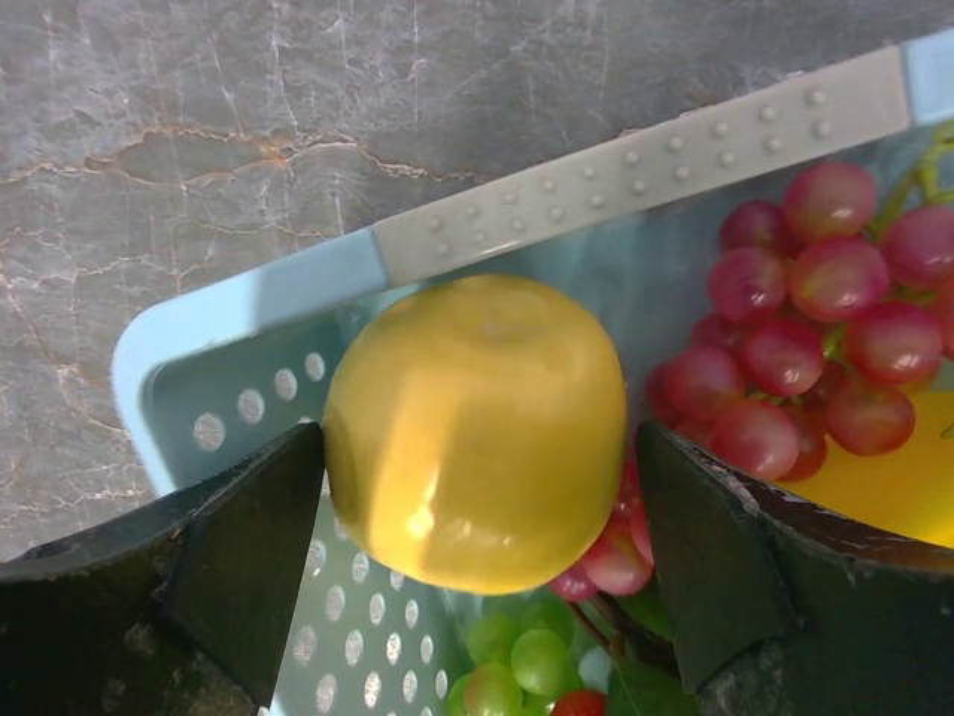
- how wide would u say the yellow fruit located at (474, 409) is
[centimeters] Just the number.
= 6.7
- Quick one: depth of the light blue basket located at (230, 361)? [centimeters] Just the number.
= 12.7
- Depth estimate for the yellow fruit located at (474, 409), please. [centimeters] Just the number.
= 11.5
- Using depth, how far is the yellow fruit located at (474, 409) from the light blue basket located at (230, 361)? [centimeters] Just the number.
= 5.6
